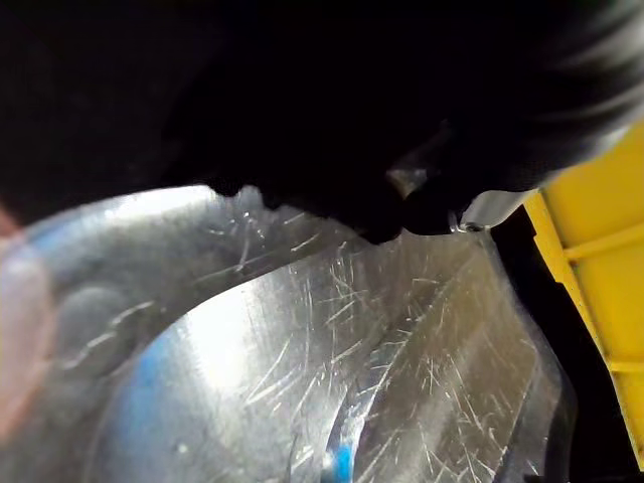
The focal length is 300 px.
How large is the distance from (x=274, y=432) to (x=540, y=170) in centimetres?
10.4

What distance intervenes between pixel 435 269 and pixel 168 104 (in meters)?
0.133

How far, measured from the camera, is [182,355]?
0.086m

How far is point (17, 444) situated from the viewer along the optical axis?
0.284ft

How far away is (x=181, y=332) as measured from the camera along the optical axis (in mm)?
89

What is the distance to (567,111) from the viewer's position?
0.062 m

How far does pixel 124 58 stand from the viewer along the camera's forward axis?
0.096m

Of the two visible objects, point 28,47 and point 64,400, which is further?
point 64,400

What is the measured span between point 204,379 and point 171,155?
0.277 ft

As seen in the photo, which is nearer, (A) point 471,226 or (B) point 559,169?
(B) point 559,169

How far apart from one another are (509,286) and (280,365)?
18.9cm

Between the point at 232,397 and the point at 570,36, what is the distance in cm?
11.5

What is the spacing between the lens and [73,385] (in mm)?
95

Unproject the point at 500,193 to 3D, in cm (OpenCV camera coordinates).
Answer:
(4.7, -1.6, 8.5)

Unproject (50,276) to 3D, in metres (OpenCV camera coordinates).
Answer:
(-0.093, 0.008, 0.102)

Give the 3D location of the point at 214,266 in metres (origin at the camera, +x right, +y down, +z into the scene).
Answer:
(-0.037, 0.005, 0.098)

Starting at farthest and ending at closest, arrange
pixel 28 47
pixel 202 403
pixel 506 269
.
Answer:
pixel 506 269 > pixel 202 403 > pixel 28 47

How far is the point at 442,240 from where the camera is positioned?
15.8cm

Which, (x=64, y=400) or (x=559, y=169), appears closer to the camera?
(x=559, y=169)

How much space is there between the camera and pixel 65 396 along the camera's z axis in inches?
3.70

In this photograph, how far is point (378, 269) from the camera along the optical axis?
125 mm

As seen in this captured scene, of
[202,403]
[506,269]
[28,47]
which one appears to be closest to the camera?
[28,47]

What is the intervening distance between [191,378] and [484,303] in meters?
0.157
